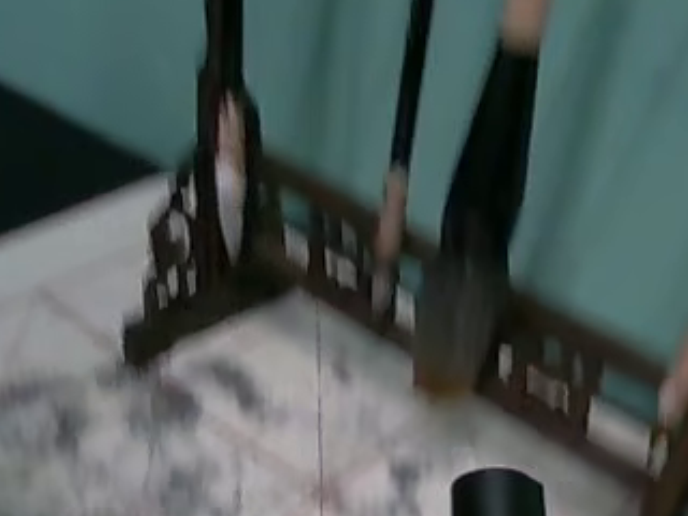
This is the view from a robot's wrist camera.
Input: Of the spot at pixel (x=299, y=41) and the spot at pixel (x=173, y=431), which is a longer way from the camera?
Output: Between the spot at pixel (x=299, y=41) and the spot at pixel (x=173, y=431), the one lying at greater depth is the spot at pixel (x=299, y=41).
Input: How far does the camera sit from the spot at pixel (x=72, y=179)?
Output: The estimated depth of the spot at pixel (x=72, y=179) from the camera is 55.3 cm.
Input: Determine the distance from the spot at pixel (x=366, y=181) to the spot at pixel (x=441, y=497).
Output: The segment joining the spot at pixel (x=366, y=181) and the spot at pixel (x=441, y=497) has a length of 19.8 cm.
